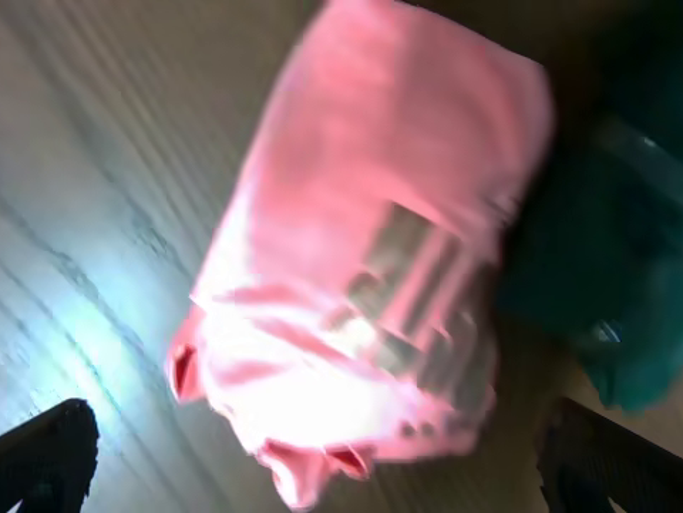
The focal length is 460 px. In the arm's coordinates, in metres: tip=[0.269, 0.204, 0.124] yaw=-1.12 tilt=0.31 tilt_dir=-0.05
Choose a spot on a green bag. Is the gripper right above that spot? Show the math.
Green bag: pixel (633, 251)
Going straight down, the gripper lands at: (268, 293)
Error right in the image ~ 0.159 m
Error up in the image ~ 0.016 m
Image right, in the arm's axes = (cos(yaw), sin(yaw)) = (cos(-1.12), sin(-1.12)) = (0.436, -0.900)
Image up, in the arm's axes = (-sin(yaw), cos(yaw)) = (0.900, 0.436)
Move = error right * image right + error up * image up = 0.159 * (0.436, -0.900) + 0.016 * (0.900, 0.436) = (0.084, -0.136) m
Target = tip + move = (0.269, 0.204) + (0.084, -0.136) = (0.353, 0.068) m
Distance to move = sqrt(0.084**2 + (-0.136)**2) = 0.160 m
Lined up (within 0.02 m)? 0.160 >= 0.02, so no
